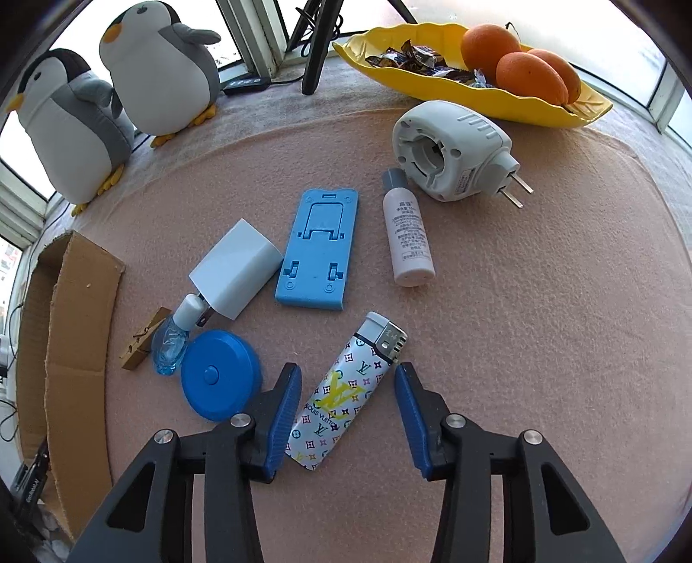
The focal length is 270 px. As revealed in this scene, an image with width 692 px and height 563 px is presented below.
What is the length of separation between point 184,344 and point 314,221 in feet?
0.34

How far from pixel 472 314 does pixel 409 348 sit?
0.124 ft

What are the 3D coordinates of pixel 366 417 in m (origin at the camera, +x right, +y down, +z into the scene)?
(0.009, 0.056, 0.120)

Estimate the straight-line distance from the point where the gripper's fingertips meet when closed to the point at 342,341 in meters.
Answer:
0.02

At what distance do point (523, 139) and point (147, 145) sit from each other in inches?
17.92

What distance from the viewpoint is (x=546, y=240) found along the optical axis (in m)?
0.13

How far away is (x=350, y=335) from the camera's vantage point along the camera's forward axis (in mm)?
134

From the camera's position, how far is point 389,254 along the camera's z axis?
5.67 inches

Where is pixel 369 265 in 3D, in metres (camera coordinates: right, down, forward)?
(0.012, -0.019, 0.144)

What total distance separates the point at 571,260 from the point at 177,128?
408 mm

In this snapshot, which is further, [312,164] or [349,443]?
[312,164]

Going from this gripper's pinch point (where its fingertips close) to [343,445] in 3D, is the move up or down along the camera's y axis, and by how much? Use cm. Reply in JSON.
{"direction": "down", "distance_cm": 3.4}

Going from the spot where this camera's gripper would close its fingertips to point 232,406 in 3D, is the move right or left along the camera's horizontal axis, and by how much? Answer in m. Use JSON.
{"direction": "left", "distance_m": 0.058}

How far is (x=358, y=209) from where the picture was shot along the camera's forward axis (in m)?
0.16

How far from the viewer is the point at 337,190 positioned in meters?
0.16

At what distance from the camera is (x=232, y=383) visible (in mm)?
120

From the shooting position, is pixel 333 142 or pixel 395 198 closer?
pixel 395 198

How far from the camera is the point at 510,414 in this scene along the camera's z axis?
0.11 meters

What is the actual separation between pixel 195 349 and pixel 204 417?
0.123 feet

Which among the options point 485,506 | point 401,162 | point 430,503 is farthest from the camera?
point 401,162

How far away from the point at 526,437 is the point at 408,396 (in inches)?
1.80

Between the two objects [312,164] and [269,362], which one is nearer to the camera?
[269,362]

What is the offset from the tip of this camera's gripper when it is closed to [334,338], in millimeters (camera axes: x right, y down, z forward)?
(-8, -18, 5)

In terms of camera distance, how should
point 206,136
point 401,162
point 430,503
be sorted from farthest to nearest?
point 206,136 > point 401,162 > point 430,503

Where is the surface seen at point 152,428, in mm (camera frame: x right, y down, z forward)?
(-133, 86, 130)

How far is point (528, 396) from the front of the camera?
0.11 m

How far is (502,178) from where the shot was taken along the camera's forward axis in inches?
4.53
